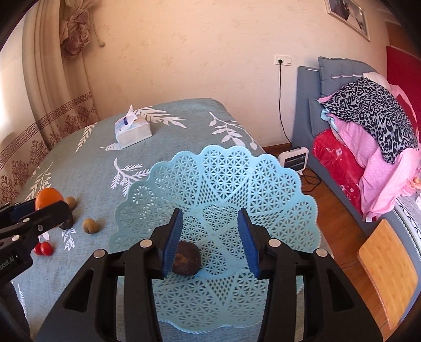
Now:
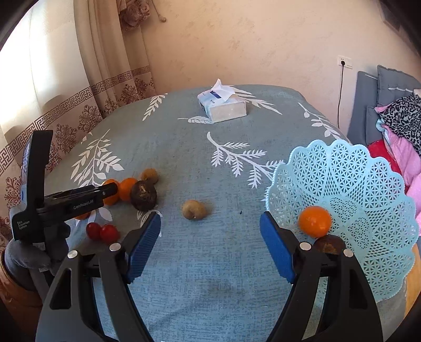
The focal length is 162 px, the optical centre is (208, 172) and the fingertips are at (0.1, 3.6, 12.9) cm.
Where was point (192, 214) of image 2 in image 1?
[87, 229]
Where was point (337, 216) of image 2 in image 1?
[208, 224]
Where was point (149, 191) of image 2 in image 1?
[66, 213]
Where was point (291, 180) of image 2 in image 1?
[154, 193]
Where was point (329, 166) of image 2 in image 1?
[202, 173]
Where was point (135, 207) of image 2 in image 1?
[60, 228]
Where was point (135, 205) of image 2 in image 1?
[59, 226]
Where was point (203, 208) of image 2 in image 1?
[94, 224]
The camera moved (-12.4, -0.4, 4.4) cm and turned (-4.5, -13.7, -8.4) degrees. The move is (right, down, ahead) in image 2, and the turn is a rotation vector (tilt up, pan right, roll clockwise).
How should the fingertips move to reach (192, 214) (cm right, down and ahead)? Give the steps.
In image 1: (87, 229)
Lens distortion: too large to triangulate
Depth: about 18.4 cm
Right of the camera: about -1.9 cm
Down from the camera: about 4.9 cm
Offset = (right, down, depth) - fingertips = (-1.9, 4.9, 18.4) - (0.1, 3.6, 12.9) = (-2.0, 1.3, 5.5) cm
Between the fingers? no
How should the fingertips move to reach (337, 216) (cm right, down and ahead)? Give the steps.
In image 1: (208, 224)
Lens distortion: too large to triangulate
Depth: about 15.1 cm
Right of the camera: about 16.3 cm
Down from the camera: about 5.6 cm
Offset = (right, down, depth) - fingertips = (16.3, 5.6, 15.1) - (0.1, 3.6, 12.9) = (16.2, 2.0, 2.2) cm
Between the fingers? no
